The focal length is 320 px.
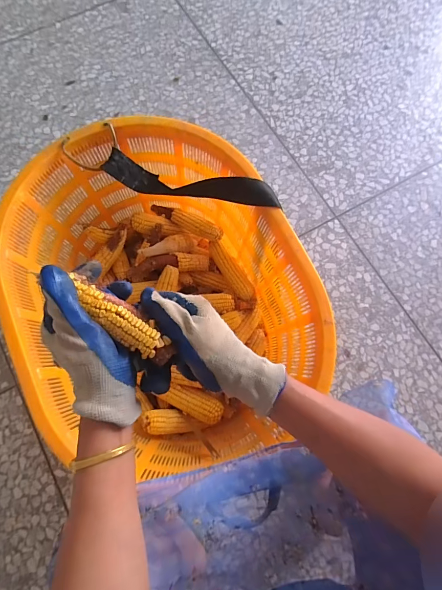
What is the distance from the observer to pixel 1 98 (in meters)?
1.02

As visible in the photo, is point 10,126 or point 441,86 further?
point 441,86

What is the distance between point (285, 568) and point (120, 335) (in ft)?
2.35

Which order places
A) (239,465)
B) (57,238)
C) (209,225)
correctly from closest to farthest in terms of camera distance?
(239,465) → (57,238) → (209,225)

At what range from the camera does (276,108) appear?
1.02 m

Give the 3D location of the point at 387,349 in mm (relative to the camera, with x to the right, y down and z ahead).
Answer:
(419, 137, 821)

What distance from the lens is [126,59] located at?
1.07 m

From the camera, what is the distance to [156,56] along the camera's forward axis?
1.07 m

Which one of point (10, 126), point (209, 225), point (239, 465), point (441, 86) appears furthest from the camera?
point (441, 86)

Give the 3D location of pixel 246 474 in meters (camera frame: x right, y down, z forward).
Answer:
(0.035, 0.245, 0.442)

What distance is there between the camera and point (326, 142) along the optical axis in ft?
3.25

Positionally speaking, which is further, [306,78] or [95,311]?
[306,78]

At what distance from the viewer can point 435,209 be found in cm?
94.3

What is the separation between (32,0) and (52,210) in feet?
3.49

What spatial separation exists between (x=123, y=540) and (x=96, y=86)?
1.20 metres

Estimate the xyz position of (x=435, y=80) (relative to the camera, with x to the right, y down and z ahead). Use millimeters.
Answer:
(711, -711, 1086)

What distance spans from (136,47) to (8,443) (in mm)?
1240

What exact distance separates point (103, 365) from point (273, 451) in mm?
295

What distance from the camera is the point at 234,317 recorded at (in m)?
0.69

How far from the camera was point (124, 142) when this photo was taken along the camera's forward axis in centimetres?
63.9

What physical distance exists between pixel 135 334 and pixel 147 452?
35.5cm

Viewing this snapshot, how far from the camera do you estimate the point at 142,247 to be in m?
0.74

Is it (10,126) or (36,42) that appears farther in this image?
(36,42)
